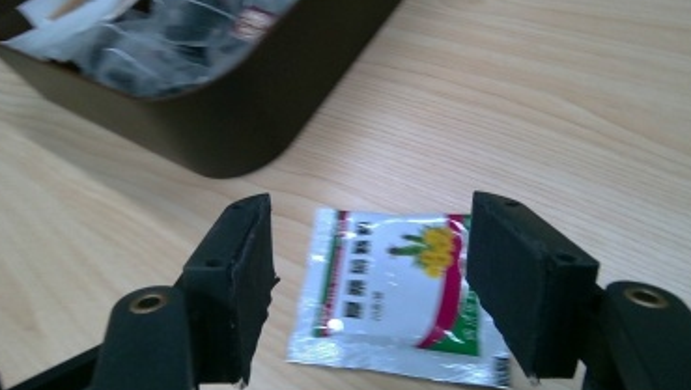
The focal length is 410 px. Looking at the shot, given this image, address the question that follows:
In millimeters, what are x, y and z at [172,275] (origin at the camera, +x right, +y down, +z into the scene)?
(-86, 40, 200)

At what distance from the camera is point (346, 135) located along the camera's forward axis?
0.224 m

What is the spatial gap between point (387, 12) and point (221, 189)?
0.154m

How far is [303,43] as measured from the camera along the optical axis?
0.203 m

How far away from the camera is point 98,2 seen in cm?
25.2

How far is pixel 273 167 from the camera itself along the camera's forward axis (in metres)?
0.222

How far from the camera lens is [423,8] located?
0.268 m

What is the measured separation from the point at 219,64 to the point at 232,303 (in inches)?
6.47

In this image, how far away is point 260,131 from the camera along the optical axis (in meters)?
0.205

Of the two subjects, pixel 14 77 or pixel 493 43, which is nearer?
pixel 493 43

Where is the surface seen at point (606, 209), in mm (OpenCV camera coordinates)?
(110, 6, 172)

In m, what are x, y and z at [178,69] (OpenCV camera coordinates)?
(-0.088, -0.065, 0.210)

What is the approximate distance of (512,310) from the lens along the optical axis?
81 millimetres

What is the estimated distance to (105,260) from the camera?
0.213 meters

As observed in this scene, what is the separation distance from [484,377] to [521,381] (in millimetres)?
13

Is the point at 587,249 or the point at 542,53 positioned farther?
the point at 542,53

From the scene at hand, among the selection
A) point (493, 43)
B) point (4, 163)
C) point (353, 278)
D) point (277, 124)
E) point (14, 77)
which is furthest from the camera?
point (14, 77)

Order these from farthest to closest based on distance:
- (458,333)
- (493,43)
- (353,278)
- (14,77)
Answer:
(14,77)
(493,43)
(353,278)
(458,333)

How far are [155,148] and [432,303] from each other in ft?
0.567

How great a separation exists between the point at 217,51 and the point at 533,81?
166 millimetres

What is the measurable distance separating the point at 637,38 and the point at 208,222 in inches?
9.76

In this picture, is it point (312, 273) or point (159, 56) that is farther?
point (159, 56)

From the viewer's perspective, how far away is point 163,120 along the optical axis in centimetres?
18.4
